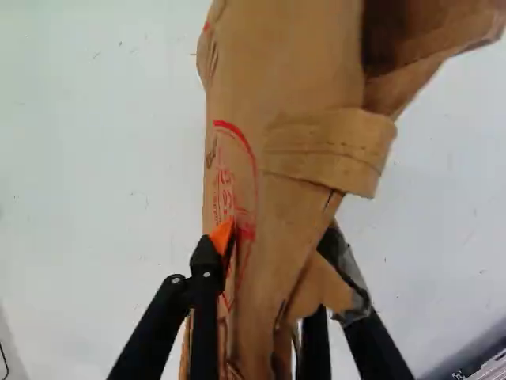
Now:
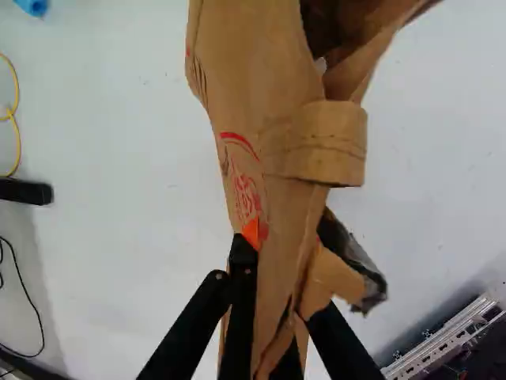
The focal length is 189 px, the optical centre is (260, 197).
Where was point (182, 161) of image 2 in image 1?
[145, 161]
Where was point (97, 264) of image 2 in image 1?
[52, 288]
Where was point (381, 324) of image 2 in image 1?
hidden
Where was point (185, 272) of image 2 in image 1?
hidden
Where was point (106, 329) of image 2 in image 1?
[71, 361]
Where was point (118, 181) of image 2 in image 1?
[68, 187]
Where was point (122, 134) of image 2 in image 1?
[69, 125]
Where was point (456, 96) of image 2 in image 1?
out of view
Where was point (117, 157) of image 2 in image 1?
[64, 156]
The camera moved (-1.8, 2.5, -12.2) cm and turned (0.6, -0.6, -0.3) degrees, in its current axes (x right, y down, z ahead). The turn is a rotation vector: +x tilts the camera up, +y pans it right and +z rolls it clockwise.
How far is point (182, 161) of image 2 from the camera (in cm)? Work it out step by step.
Match in image 1: (145, 161)
Lens distortion: small
With the camera's turn undone = (145, 161) rotated by (-0.6, 0.6, 0.3) degrees = (148, 163)
Disparity in x = 148 - 182 = -34 px
Pixels from centre = 148 - 260 = -112 px
Depth = (focal length * move right - pixels from centre * move ahead) / disparity = (189 * (-1.8) - (-112) * (-12.2)) / (-34) = (-340.2 - 1366.4) / (-34) = -1706.6 / (-34) = 50.2 cm
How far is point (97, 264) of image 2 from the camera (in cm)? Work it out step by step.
Match in image 1: (52, 288)
Lens distortion: too large to triangulate
Estimated depth ≈ 61.2 cm
